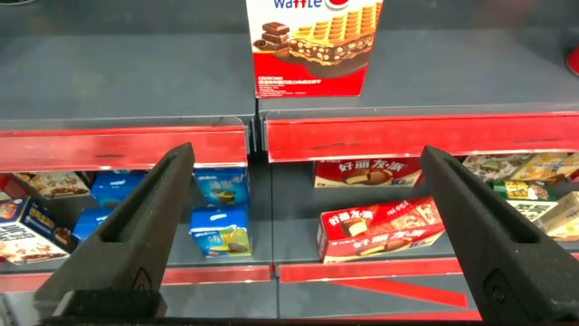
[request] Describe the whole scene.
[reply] A set of grey shelves with red front edges holds packaged snacks in red, blue and other colours. A box with a picture of a waffle stands on the upper shelf, and more boxes are spread along the shelf below. Two dark gripper fingers reach into view from the left and right.
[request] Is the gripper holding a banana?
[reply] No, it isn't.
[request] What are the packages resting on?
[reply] They are on grey shelves with red strips along the front edges.
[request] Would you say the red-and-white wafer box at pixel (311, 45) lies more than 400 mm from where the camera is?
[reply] nope
